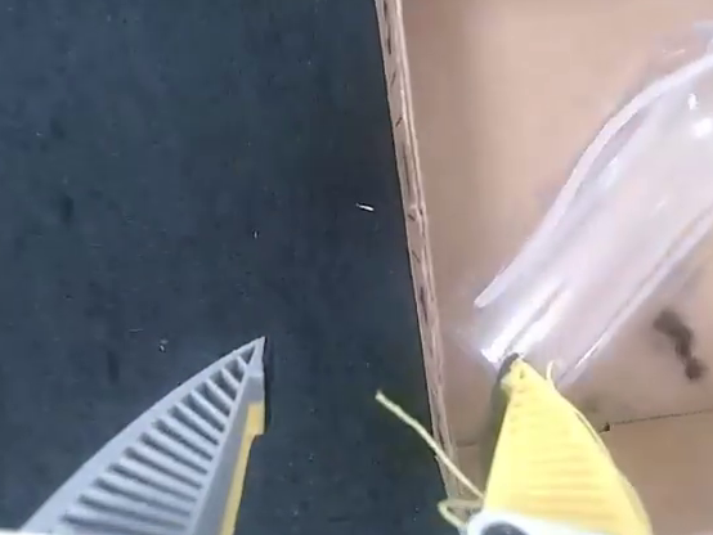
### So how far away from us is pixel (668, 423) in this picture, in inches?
6.7 in

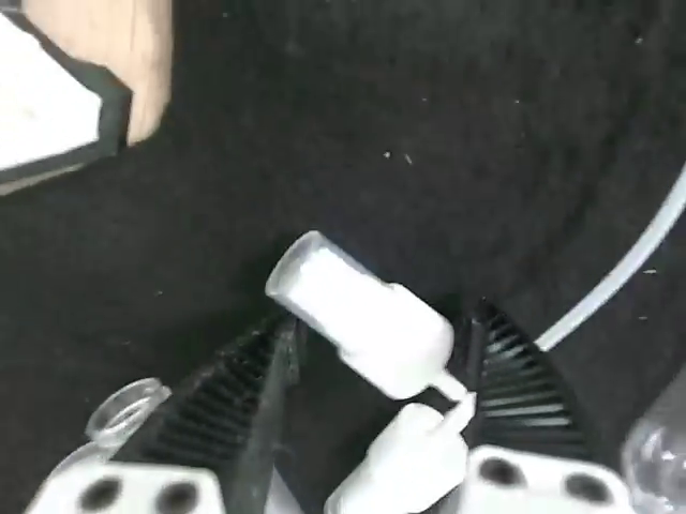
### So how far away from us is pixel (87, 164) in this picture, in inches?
4.3 in

